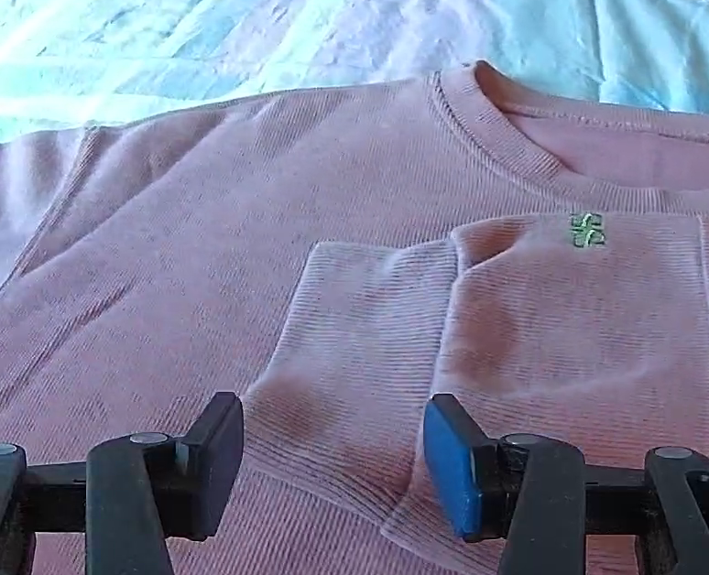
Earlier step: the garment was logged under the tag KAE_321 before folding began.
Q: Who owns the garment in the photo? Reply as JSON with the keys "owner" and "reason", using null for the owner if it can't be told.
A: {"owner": null, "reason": "The photo does not show who owns the garment."}
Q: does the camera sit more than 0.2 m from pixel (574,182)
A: Yes.
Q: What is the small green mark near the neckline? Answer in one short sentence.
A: It is a small green embroidered logo.
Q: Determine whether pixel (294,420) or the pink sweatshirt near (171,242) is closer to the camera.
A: Pixel (294,420).
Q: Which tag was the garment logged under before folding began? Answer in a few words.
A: Tag KAE_321.
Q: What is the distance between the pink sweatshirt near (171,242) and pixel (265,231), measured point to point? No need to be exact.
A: 0.04 m.
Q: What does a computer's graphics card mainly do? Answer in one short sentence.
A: It processes and produces the images shown on the screen.
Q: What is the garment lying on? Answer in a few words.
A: A pale blue, patterned cloth.
